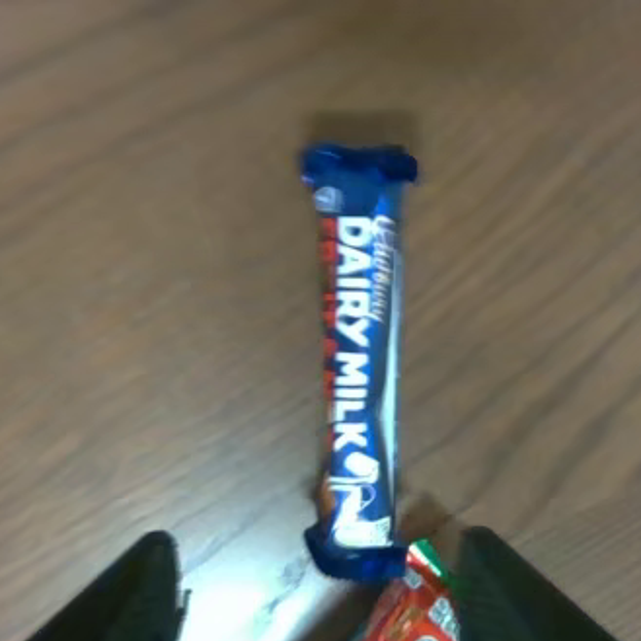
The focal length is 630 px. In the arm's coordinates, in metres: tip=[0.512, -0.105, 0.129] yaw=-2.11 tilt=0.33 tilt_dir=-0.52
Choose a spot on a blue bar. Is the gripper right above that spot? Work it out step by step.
Blue bar: at (357, 361)
Going straight down, the gripper lands at: (313, 408)
Gap right in the image ≈ 0.015 m
Gap up in the image ≈ 0.020 m
Image right, in the arm's axes = (cos(yaw), sin(yaw)) = (cos(-2.11), sin(-2.11)) = (-0.513, -0.858)
Image up, in the arm's axes = (-sin(yaw), cos(yaw)) = (0.858, -0.513)
Move = gap right × image right + gap up × image up = 0.015 × (-0.513, -0.858) + 0.020 × (0.858, -0.513) = (0.009, -0.023) m
Target = tip + move = (0.512, -0.105) + (0.009, -0.023) = (0.521, -0.128) m
Distance to move = √(0.009² + (-0.023)²) = 0.025 m
Lined up (within 0.02 m)? 0.025 ≥ 0.02, so no
